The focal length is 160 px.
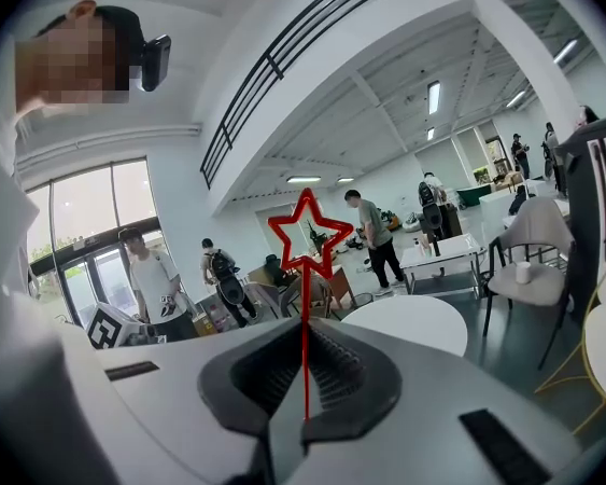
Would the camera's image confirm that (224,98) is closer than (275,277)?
Yes

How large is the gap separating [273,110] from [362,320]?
7.660 feet

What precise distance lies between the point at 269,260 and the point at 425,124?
240.80 inches

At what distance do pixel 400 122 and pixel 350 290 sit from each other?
4063mm

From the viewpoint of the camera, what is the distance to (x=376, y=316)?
0.642m

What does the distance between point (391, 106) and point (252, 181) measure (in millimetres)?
3478

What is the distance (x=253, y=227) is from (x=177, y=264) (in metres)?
2.337

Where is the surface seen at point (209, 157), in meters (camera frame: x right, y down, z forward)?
(-2.270, -2.017, 3.375)

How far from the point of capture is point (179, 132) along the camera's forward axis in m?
3.090

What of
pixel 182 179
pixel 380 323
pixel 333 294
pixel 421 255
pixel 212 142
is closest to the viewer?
pixel 380 323

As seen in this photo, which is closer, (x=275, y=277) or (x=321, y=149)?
(x=321, y=149)

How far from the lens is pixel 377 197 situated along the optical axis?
19.298 ft

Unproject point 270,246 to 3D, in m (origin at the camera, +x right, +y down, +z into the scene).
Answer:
(-1.034, 0.121, 5.160)

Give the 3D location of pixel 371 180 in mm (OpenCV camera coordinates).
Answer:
(2667, -2415, 5781)

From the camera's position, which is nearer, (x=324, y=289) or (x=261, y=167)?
(x=324, y=289)

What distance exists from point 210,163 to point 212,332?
3.771m

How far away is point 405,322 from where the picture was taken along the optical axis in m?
0.528

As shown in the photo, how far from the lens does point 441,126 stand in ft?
11.089

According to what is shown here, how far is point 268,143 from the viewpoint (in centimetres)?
201.7

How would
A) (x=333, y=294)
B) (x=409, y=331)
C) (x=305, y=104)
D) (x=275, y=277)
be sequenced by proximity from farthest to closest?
1. (x=275, y=277)
2. (x=333, y=294)
3. (x=305, y=104)
4. (x=409, y=331)

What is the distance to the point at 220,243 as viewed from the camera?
4016 mm

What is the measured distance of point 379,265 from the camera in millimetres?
2418

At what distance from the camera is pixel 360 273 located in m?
3.689
